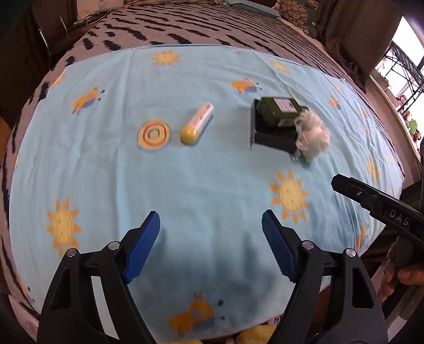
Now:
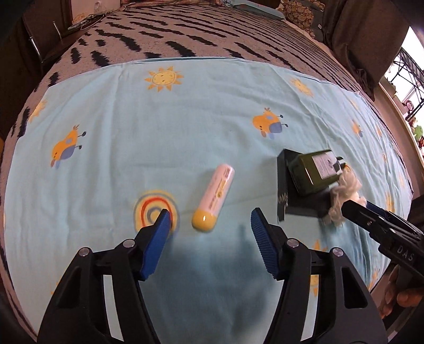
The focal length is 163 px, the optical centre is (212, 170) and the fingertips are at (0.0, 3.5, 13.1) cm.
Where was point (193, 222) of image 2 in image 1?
[181, 136]
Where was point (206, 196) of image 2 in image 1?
[191, 118]
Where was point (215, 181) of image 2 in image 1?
[199, 110]
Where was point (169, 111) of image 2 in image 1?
[169, 76]
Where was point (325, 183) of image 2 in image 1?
[286, 115]
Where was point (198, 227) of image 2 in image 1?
[184, 141]
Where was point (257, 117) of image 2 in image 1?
[236, 82]
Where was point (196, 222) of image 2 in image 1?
[183, 134]
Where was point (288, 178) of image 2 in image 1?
[256, 114]
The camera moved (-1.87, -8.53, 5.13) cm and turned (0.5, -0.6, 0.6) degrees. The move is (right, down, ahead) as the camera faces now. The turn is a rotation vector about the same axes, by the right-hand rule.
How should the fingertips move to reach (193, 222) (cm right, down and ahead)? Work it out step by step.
Match in image 1: (181, 136)
Lens distortion: small
Corrected for the turn = (181, 136) rotated by (-0.5, 0.6, -0.6) degrees = (182, 138)
Parallax in y = 138 - 222 = -84 px
Pixels from centre = 138 - 170 = -32 px
Depth = (focal length · move down - pixels from centre · move ahead) / parallax = (163 · (-8.53) - (-32) · 5.13) / (-84) = (-1390.39 - (-164.16)) / (-84) = -1226.23 / (-84) = 14.6 cm
Right of the camera ≈ -1.8 cm
Down from the camera ≈ 4.8 cm
Offset = (right, down, depth) - fingertips = (-1.8, 4.8, 14.6) - (0.0, 3.5, 13.1) = (-1.8, 1.3, 1.5) cm
Between the fingers? maybe
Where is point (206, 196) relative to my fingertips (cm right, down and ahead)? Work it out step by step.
Match in image 1: (191, 118)
Lens distortion: small
Corrected for the turn = (191, 118) rotated by (-0.5, 0.6, -0.6) degrees = (192, 120)
Parallax in y = 120 - 196 = -76 px
Pixels from centre = 120 - 170 = -50 px
Depth = (focal length · move down - pixels from centre · move ahead) / parallax = (163 · (-8.53) - (-50) · 5.13) / (-76) = (-1390.39 - (-256.5)) / (-76) = -1133.89 / (-76) = 14.9 cm
Right of the camera = (x - centre x) · depth / focal length = (206 - 212) · 14.9 / 163 = -0.5 cm
Down from the camera = (y - centre y) · depth / focal length = (196 - 170) · 14.9 / 163 = 2.4 cm
Offset = (right, down, depth) - fingertips = (-0.5, 2.4, 14.9) - (0.0, 3.5, 13.1) = (-0.5, -1.1, 1.8) cm
Between the fingers? no
